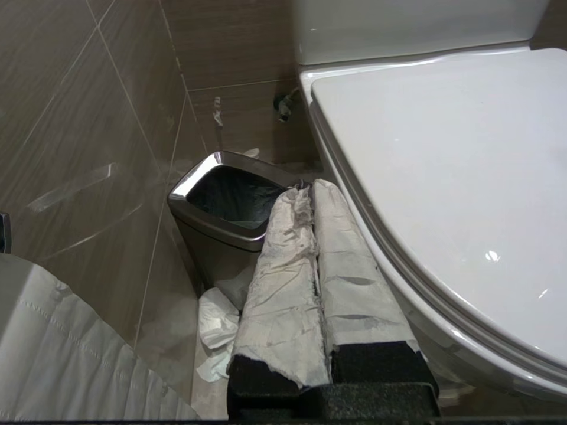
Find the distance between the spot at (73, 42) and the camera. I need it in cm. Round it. 45
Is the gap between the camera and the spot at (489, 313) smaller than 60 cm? Yes.
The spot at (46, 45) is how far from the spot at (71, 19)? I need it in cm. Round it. 7
